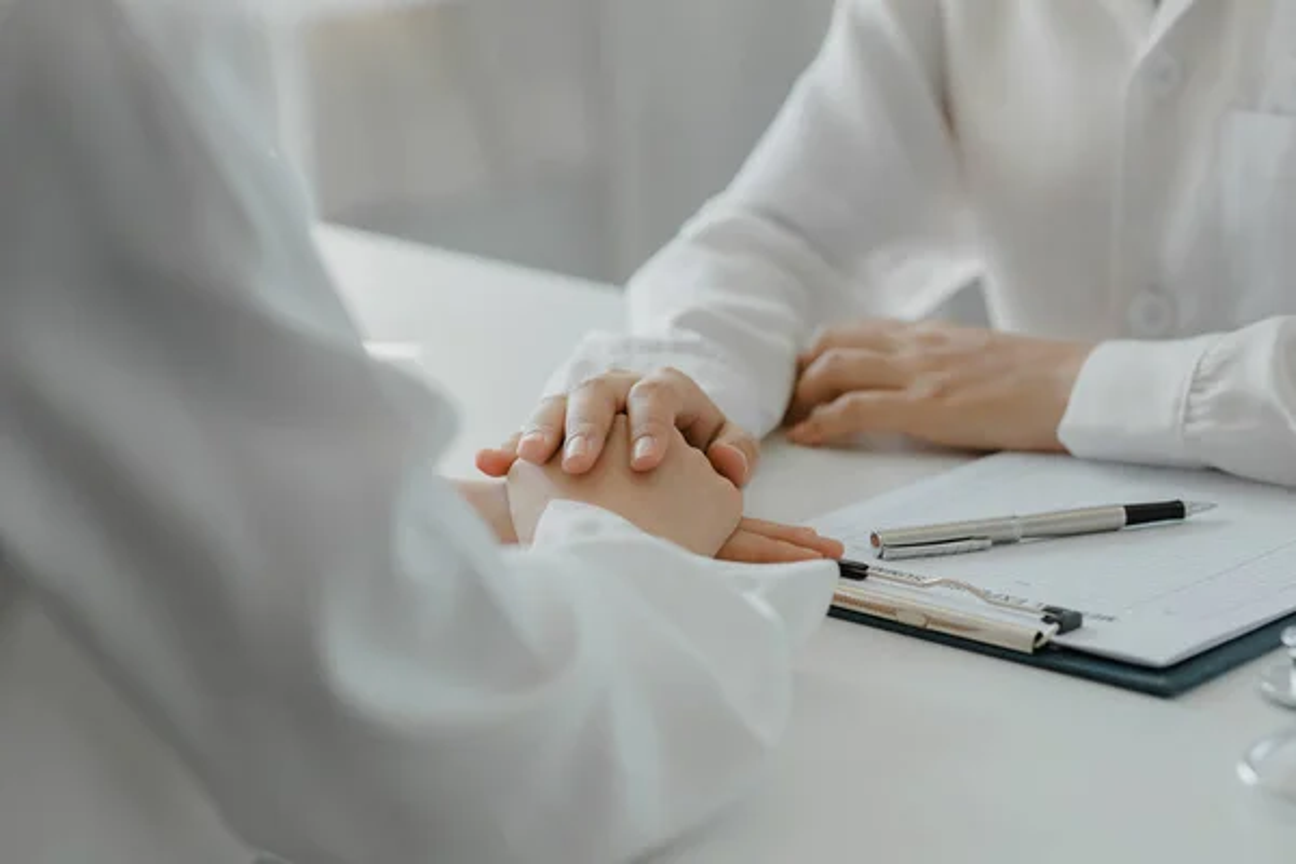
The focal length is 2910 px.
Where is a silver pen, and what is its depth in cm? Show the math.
Position in the image: (1024, 528)
Opposite edges: (873, 545), (1210, 506)
Size in pixels = sqrt((1210 - 873)^2 + (545 - 506)^2) = 339 px
Physical size ≈ 12.6 cm
Distance = focal length * physical size / size in pixels = 2910 * 12.6 / 339 = 108.2 cm
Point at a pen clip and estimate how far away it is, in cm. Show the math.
Position in the image: (934, 549)
Opposite edges: (875, 554), (992, 543)
Size in pixels = sqrt((992 - 875)^2 + (554 - 543)^2) = 118 px
Physical size ≈ 4.3 cm
Distance = focal length * physical size / size in pixels = 2910 * 4.3 / 118 = 106.0 cm
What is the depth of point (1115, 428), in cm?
119.1
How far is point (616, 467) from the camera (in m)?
1.085
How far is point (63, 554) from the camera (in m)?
0.805
